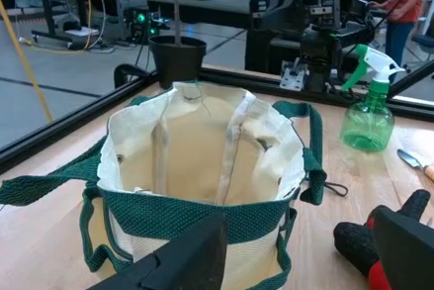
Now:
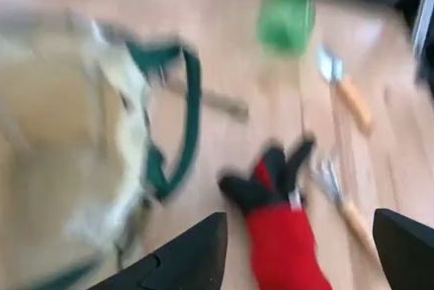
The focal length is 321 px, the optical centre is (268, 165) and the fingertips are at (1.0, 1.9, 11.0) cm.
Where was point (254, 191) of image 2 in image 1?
[370, 238]
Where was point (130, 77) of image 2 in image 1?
[273, 121]
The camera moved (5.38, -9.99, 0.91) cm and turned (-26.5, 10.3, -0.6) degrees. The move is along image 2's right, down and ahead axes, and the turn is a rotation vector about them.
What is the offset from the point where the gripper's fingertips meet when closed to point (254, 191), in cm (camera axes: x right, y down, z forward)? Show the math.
In image 1: (370, 238)
Lens distortion: small
Corrected for the turn = (370, 238) rotated by (26.5, -10.3, 0.6) degrees = (309, 87)
Parallax in y = 87 - 191 = -104 px
Pixels from centre = 87 - 165 = -78 px
Depth = (focal length * move down - pixels from centre * move ahead) / parallax = (321 * (-9.99) - (-78) * 0.91) / (-104) = (-3206.79 - (-70.98)) / (-104) = -3135.81 / (-104) = 30.2 cm
Right of the camera = (x - centre x) * depth / focal length = (254 - 268) * 30.2 / 321 = -1.3 cm
Down from the camera = (y - centre y) * depth / focal length = (191 - 165) * 30.2 / 321 = 2.4 cm
From the fingertips = (right, down, depth) - fingertips = (-1.3, 2.4, 30.2) - (1.0, 1.9, 11.0) = (-2.3, 0.5, 19.2) cm
Would the fingertips close on that exact spot? no
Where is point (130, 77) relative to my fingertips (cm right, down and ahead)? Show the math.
In image 1: (273, 121)
Lens distortion: small
Corrected for the turn = (273, 121) rotated by (26.5, -10.3, 0.6) degrees = (210, -57)
Parallax in y = -57 - 77 = -134 px
Pixels from centre = -57 - 165 = -222 px
Depth = (focal length * move down - pixels from centre * move ahead) / parallax = (321 * (-9.99) - (-222) * 0.91) / (-134) = (-3206.79 - (-202.02)) / (-134) = -3004.77 / (-134) = 22.4 cm
Right of the camera = (x - centre x) * depth / focal length = (130 - 268) * 22.4 / 321 = -9.6 cm
Down from the camera = (y - centre y) * depth / focal length = (77 - 165) * 22.4 / 321 = -6.1 cm
From the fingertips = (right, down, depth) - fingertips = (-9.6, -6.1, 22.4) - (1.0, 1.9, 11.0) = (-10.6, -8.0, 11.4) cm
Would the fingertips close on that exact spot? no
